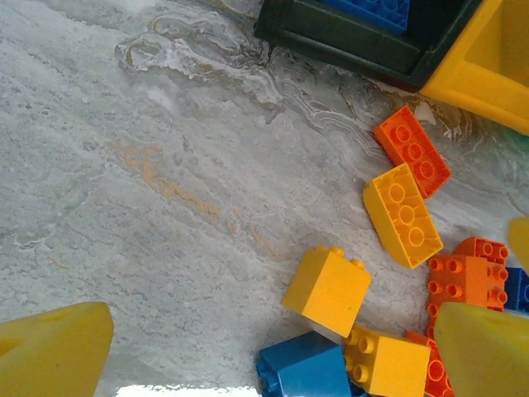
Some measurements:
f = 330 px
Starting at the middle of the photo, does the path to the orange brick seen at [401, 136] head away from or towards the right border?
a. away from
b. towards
b
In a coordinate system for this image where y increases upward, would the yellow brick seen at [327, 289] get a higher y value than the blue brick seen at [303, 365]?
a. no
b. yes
b
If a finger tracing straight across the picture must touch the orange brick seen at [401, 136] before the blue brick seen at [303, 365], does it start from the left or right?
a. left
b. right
b
